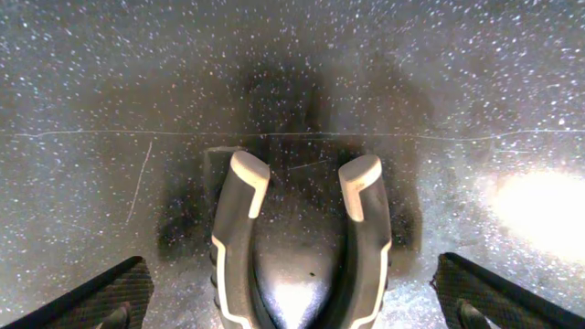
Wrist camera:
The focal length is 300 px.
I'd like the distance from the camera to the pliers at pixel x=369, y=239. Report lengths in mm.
89 mm from the camera.
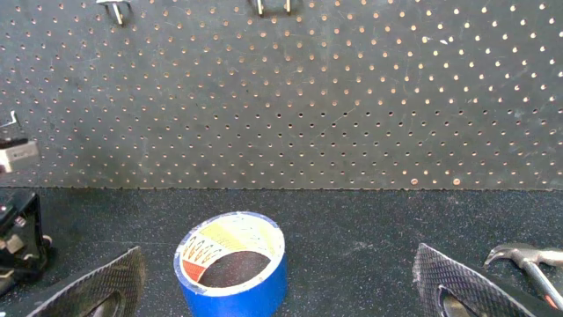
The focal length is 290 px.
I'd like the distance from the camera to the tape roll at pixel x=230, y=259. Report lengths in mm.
294 mm from the camera.
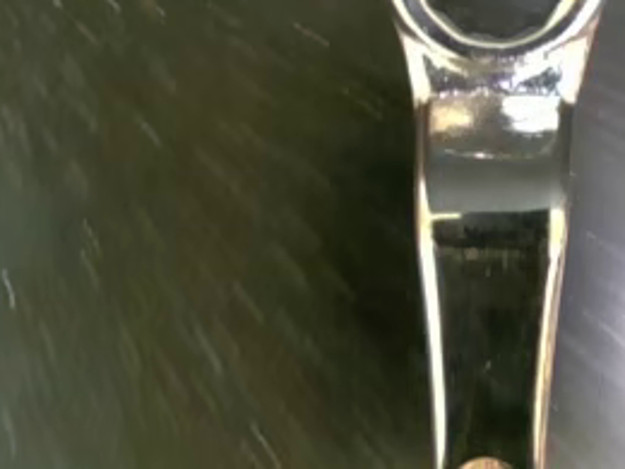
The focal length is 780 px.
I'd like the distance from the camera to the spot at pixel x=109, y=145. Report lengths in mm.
118 mm from the camera.
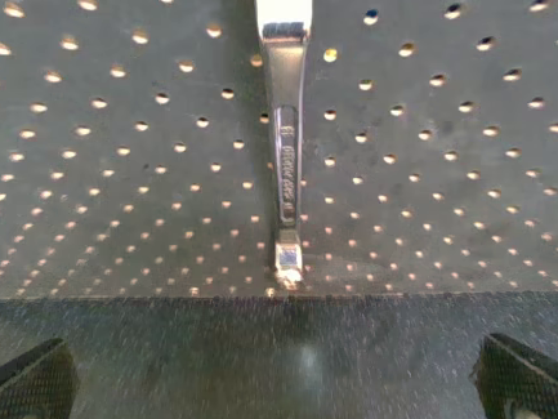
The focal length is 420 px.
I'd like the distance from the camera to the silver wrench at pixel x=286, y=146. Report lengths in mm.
167 mm from the camera.
